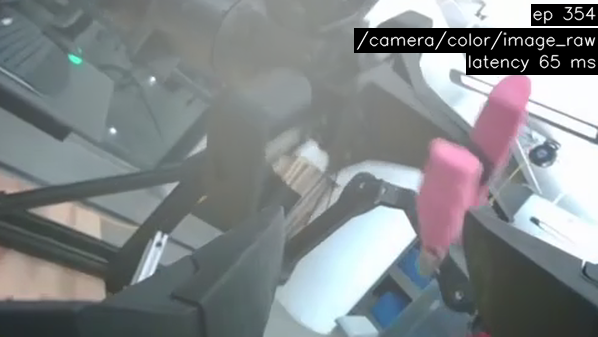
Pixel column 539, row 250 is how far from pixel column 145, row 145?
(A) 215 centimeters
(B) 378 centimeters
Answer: B
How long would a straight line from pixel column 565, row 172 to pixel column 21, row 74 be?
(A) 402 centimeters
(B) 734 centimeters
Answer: A
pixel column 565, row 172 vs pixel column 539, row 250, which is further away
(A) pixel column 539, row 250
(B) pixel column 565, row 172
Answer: B
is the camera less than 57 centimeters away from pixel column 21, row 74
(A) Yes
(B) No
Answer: B
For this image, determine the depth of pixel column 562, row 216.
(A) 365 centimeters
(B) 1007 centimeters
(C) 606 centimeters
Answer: A
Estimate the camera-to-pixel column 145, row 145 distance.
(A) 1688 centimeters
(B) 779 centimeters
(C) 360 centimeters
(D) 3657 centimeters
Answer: C
